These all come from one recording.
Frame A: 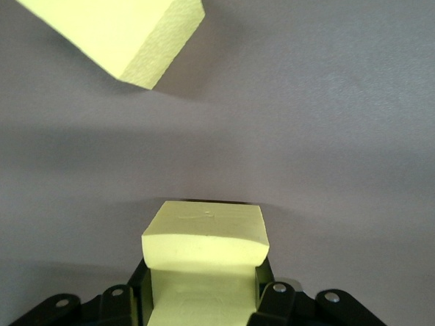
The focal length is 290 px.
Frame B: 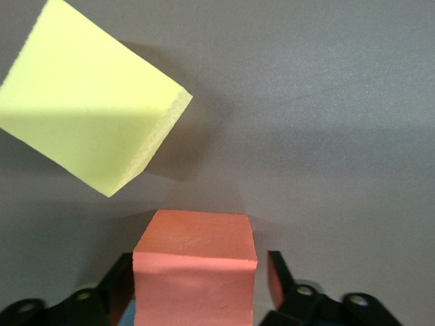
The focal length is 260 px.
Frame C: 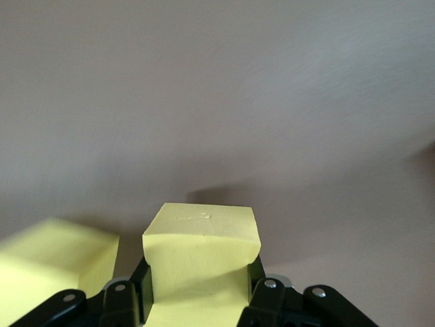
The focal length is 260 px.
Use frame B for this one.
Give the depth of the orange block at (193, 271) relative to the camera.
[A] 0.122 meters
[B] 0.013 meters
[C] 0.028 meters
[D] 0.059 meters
[A] 0.122 meters

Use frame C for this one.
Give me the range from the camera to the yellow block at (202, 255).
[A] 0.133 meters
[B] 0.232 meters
[A] 0.133 meters

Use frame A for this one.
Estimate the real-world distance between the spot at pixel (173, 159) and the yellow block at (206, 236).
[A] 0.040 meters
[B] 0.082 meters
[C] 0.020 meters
[B] 0.082 meters

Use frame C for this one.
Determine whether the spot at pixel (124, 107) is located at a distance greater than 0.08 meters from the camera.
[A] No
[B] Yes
[B] Yes

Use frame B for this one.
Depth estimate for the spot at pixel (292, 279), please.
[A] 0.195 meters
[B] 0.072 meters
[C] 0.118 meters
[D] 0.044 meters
[C] 0.118 meters

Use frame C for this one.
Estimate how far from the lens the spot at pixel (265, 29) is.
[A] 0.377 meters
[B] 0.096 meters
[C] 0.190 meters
[C] 0.190 meters

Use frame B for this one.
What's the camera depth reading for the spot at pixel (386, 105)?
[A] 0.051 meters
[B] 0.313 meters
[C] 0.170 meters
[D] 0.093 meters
[C] 0.170 meters

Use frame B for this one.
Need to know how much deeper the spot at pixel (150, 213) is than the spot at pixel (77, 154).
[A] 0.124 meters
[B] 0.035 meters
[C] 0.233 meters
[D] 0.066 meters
[D] 0.066 meters

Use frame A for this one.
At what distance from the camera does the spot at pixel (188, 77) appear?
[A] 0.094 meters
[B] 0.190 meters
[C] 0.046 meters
[B] 0.190 meters

